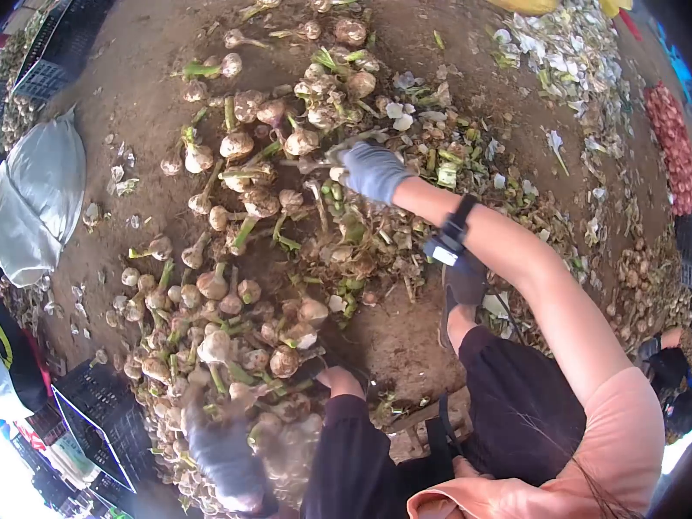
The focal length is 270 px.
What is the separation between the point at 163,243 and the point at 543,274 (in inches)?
26.77

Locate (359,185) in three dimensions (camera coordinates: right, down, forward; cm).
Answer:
(2.1, -11.2, 38.9)

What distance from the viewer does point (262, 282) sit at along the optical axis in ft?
1.75

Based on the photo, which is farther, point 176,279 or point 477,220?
point 176,279

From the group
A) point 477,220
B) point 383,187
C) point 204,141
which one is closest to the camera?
point 477,220

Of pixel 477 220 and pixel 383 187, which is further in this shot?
pixel 383 187

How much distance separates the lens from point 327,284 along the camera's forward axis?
1.736 feet

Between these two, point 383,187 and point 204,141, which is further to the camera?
point 204,141

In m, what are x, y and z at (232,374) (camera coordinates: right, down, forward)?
(-0.216, 0.221, 0.442)

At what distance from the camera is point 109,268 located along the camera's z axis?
1.767ft

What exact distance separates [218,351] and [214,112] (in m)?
0.50

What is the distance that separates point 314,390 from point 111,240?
2.249ft

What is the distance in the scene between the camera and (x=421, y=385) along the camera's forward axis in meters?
0.59

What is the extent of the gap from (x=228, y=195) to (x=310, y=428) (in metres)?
0.51

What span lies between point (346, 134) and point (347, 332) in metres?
0.41

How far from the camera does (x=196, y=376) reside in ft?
1.43

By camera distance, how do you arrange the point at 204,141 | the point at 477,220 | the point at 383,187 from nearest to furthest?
1. the point at 477,220
2. the point at 383,187
3. the point at 204,141

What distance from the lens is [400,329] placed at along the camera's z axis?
0.56 meters

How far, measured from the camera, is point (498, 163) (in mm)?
507

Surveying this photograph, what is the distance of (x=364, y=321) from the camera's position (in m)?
0.55

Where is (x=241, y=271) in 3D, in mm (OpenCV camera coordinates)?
(-218, 26, 529)

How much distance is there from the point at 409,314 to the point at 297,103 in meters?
0.50

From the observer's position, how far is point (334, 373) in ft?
1.62
